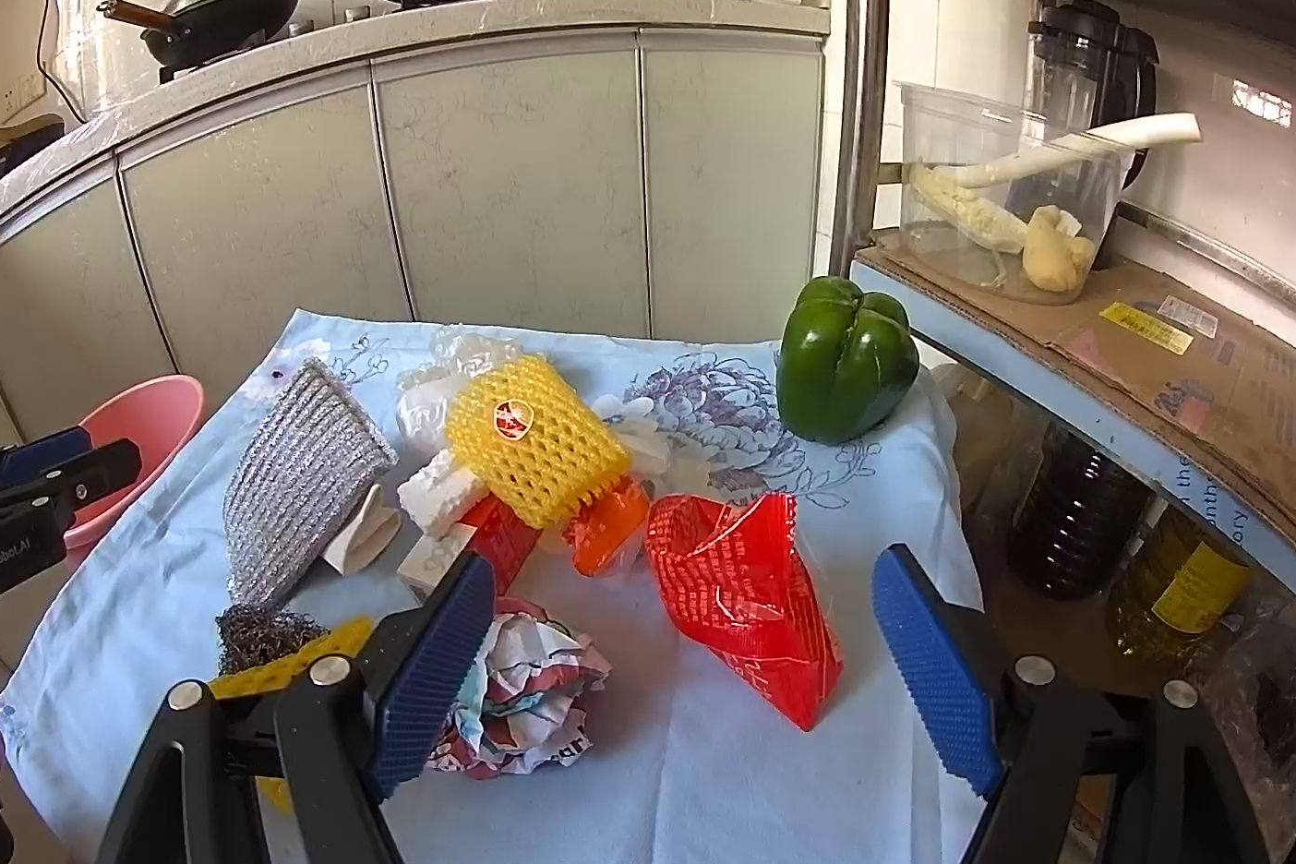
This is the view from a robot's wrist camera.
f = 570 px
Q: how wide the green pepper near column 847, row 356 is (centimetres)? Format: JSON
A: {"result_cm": 7.2}
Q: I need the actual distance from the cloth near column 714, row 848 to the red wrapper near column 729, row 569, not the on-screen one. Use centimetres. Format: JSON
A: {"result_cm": 10.0}
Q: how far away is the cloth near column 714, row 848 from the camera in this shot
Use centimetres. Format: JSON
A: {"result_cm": 14.6}
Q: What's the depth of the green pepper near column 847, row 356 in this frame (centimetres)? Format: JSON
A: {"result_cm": 27.8}
